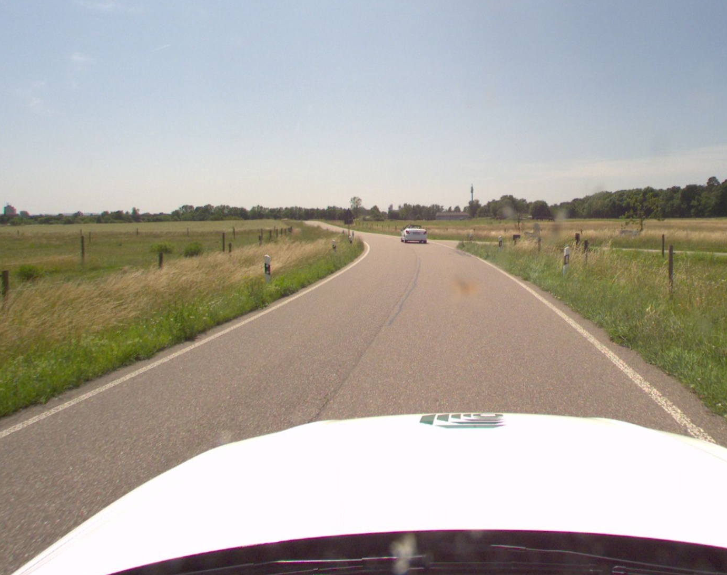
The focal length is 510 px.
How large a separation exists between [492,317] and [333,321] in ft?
9.22

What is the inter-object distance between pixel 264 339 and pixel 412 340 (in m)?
2.38

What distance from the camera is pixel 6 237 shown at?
81.4 metres

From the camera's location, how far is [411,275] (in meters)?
16.8

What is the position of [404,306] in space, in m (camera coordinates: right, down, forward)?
(0.87, 0.37, 10.16)

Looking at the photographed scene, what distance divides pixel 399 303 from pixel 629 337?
5517mm

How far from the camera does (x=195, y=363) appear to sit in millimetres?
7104

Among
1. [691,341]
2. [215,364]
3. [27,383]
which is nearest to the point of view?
[691,341]

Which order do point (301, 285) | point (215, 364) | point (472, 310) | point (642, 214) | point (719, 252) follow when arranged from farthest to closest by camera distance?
point (642, 214), point (719, 252), point (301, 285), point (472, 310), point (215, 364)

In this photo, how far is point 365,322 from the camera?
8.98m

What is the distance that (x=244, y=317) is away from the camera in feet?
34.2

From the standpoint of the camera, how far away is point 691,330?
6002 mm

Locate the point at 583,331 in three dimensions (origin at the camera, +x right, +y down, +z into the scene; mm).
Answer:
(3235, 655, 7161)

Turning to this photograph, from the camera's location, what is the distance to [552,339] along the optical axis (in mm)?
6754

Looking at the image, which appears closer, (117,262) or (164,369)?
(164,369)

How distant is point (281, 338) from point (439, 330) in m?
2.38

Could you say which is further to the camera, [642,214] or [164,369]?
[642,214]

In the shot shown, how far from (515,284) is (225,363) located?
28.7 feet

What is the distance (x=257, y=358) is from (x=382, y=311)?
349 cm

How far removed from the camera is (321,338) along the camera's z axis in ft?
25.9

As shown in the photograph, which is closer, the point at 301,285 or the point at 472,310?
the point at 472,310

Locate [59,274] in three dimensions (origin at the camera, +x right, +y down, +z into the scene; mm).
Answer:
(-14828, -854, 28931)

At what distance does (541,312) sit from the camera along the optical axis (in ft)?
28.9
